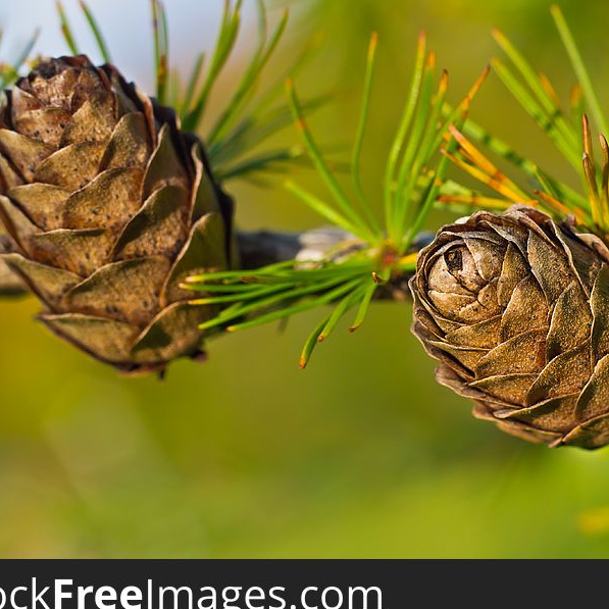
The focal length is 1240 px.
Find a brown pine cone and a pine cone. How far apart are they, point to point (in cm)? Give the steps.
Brown pine cone: at (543, 328), depth ≈ 10.7 cm
Pine cone: at (107, 212), depth ≈ 11.8 cm
Difference across the image ≈ 4.1 cm
Depth difference = 11.8 − 10.7 = 1.1 cm
Straight-line distance = √(difference across the image² + depth difference²) = √(4.1² + 1.1²) = 4.2 cm
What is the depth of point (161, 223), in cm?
12.0
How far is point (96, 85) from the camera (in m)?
0.118
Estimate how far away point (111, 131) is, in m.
0.117
